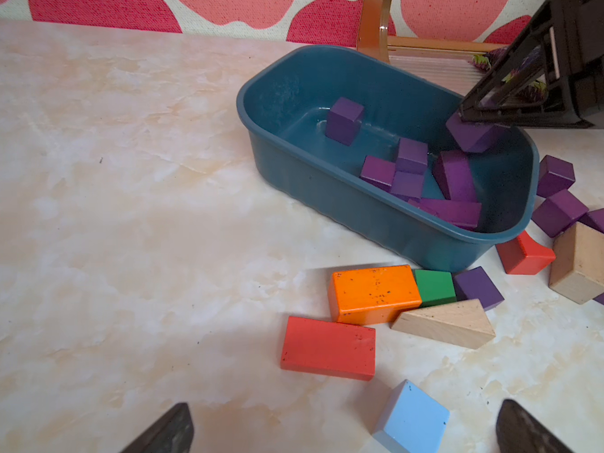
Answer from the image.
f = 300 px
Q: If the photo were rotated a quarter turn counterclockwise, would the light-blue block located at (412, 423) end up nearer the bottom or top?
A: top
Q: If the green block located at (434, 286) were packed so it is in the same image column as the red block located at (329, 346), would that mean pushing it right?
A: no
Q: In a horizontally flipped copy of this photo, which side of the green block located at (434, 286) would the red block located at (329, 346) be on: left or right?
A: right
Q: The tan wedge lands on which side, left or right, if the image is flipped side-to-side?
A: left
